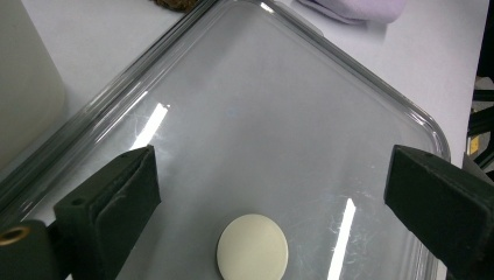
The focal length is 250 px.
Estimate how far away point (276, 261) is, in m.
0.120
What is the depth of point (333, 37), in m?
0.193
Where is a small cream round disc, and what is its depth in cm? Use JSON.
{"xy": [253, 246], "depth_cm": 11.9}
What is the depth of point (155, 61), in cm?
13.9
